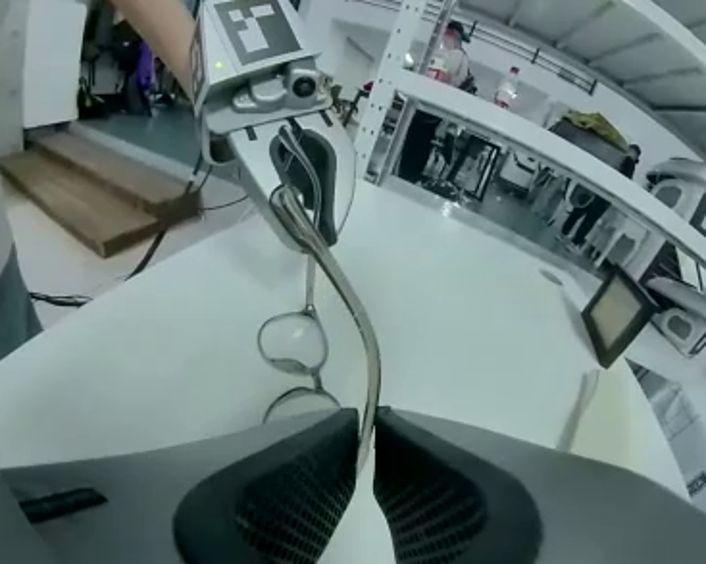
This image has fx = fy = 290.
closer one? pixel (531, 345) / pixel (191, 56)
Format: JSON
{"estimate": "pixel (191, 56)"}
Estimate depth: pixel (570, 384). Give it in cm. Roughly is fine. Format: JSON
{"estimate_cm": 27}
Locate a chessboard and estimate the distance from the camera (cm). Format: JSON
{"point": null, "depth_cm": null}
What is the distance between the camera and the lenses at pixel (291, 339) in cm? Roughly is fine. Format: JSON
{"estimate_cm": 22}
